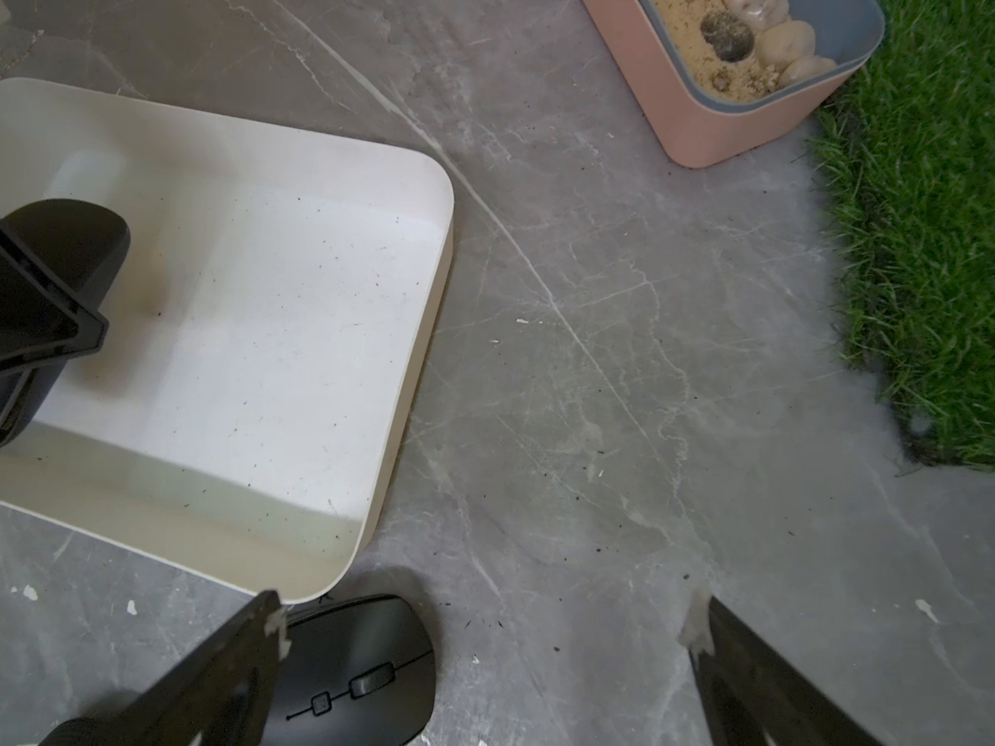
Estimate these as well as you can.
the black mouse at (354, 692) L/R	left
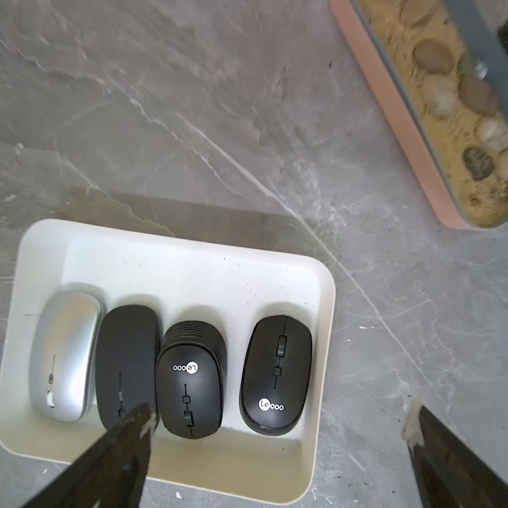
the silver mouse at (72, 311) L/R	left
